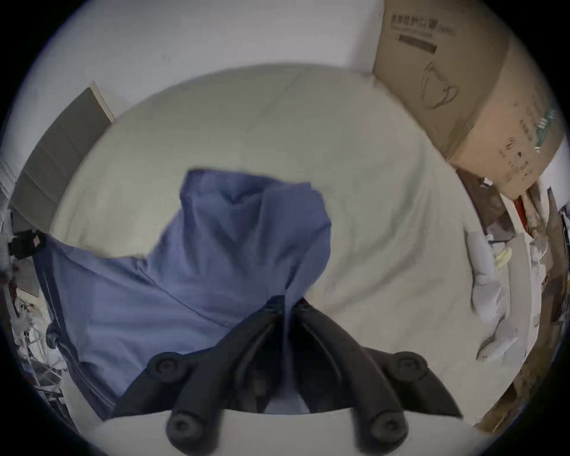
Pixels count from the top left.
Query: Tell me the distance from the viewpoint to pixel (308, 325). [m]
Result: 0.077 metres
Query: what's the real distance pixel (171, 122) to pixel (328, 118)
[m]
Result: 0.370 metres
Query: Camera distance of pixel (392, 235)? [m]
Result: 0.158 metres
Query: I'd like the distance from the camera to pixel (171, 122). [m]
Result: 0.303 metres
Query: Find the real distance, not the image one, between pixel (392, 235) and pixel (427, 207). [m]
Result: 0.082 metres
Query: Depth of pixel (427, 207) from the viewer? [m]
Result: 0.171 metres
